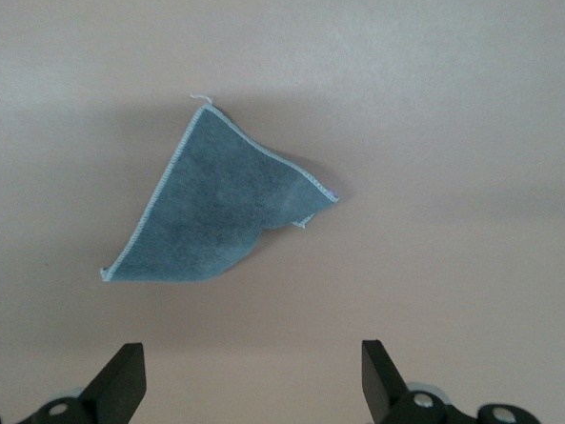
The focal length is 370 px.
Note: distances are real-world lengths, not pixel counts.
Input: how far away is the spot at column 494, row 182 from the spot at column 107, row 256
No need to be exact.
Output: Close to 42 centimetres.
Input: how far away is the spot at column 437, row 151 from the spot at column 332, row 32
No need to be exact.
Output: Close to 15 centimetres.
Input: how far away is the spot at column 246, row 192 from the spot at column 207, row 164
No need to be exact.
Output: Close to 5 centimetres.
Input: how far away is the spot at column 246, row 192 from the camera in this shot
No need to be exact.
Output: Looks like 36 centimetres.
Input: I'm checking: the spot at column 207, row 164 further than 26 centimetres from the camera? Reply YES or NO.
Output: YES
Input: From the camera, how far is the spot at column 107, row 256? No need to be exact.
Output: 41 centimetres.
